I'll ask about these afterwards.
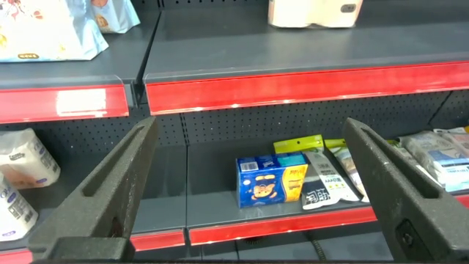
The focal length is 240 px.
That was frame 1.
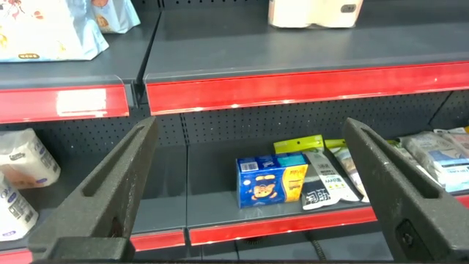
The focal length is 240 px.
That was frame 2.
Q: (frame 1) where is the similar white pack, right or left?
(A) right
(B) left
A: B
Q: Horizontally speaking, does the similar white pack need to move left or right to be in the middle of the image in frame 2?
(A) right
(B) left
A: A
